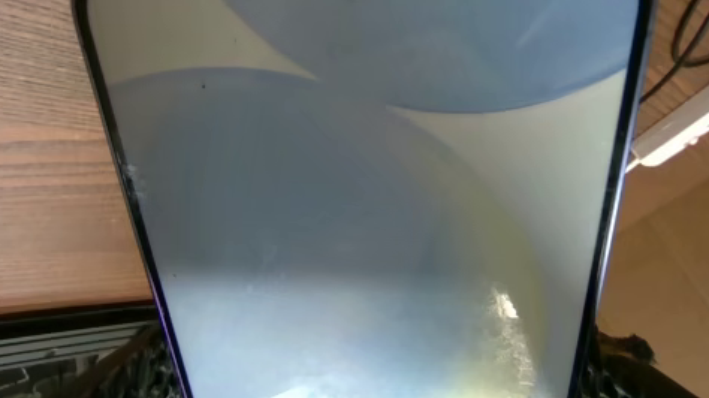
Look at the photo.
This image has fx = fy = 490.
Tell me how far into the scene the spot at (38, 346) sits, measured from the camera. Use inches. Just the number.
15.5
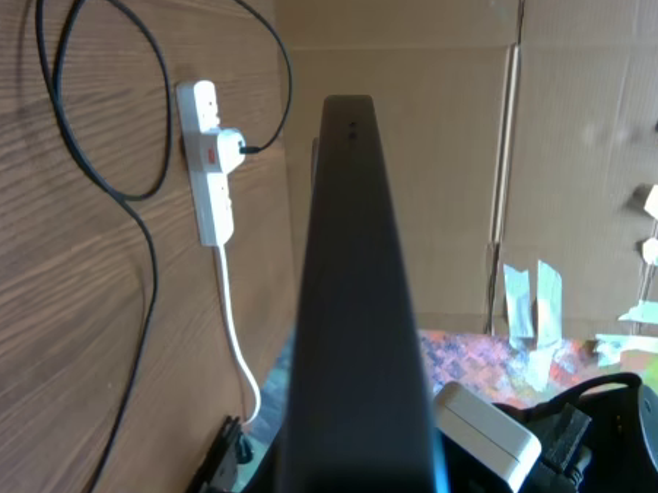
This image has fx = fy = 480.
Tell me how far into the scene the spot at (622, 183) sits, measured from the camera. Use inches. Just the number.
34.2
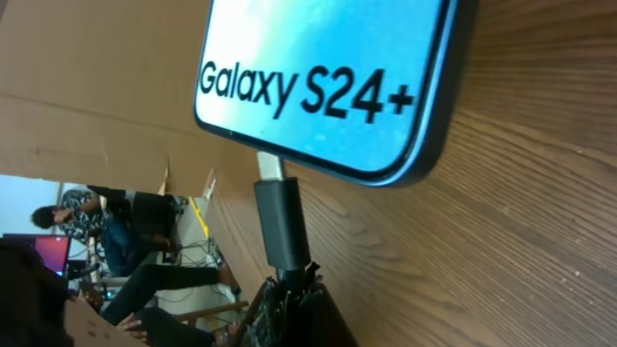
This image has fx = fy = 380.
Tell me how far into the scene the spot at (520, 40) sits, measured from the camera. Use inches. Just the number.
13.0
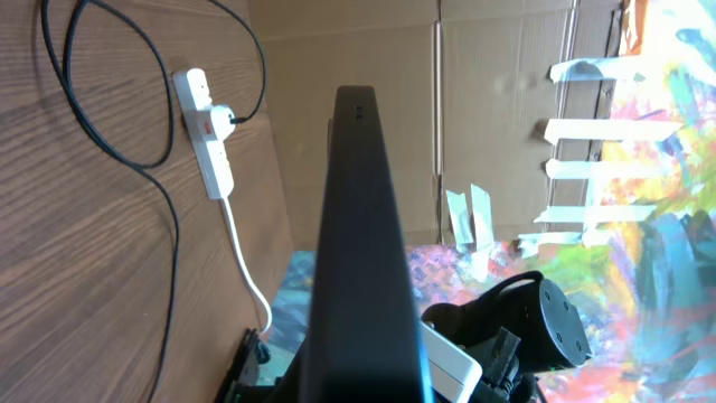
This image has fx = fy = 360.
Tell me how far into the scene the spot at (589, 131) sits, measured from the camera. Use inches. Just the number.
36.4
